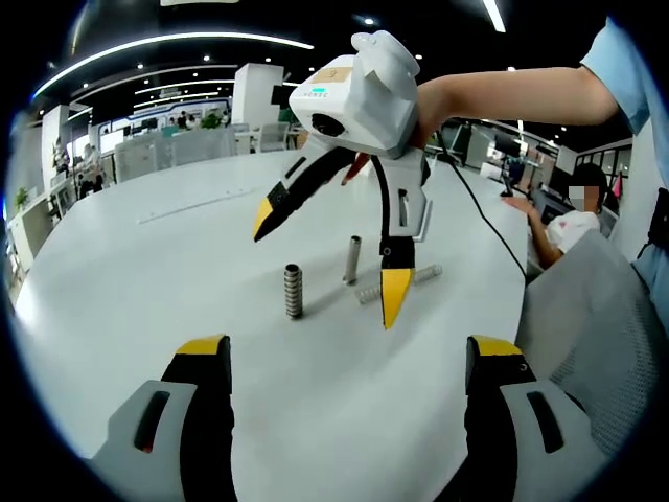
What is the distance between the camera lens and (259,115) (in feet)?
14.874

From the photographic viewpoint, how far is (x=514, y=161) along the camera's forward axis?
12.851ft

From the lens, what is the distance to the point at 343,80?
0.096 metres

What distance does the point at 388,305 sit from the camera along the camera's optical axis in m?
0.151

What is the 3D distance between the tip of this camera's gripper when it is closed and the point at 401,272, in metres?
0.063

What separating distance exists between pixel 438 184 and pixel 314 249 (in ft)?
2.276

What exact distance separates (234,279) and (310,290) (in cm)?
9.2

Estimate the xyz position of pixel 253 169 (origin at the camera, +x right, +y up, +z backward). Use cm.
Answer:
(-31.3, 26.0, -69.7)

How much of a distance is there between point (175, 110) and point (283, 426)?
262.70 inches

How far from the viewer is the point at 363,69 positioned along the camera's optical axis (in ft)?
0.309

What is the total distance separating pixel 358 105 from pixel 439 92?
0.118 m

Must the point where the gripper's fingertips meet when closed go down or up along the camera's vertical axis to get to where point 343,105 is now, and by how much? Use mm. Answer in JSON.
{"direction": "up", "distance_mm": 132}

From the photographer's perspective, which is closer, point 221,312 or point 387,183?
point 387,183

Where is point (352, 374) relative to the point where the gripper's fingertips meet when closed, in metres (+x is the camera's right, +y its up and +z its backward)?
(0.004, -0.047, -0.041)

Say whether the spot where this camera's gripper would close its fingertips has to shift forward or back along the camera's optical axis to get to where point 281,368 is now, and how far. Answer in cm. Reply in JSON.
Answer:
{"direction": "forward", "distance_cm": 3.9}

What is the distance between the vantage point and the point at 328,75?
101 mm

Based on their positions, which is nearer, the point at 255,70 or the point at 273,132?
the point at 273,132

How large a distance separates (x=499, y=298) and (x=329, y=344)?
0.790 ft

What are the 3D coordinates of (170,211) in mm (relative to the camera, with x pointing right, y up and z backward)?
(-375, 71, -371)

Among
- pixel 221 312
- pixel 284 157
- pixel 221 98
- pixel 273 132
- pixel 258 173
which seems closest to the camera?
pixel 221 312

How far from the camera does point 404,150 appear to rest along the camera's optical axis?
0.474ft

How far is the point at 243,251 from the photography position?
287 millimetres

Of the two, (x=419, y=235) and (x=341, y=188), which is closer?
(x=419, y=235)

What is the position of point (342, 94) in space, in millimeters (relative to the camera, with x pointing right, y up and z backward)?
(-1, 79, -98)

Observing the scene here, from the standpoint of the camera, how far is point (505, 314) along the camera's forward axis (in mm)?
222

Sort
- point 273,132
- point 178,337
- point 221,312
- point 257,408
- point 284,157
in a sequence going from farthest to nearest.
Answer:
point 273,132, point 284,157, point 221,312, point 178,337, point 257,408

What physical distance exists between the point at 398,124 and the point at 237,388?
0.218m
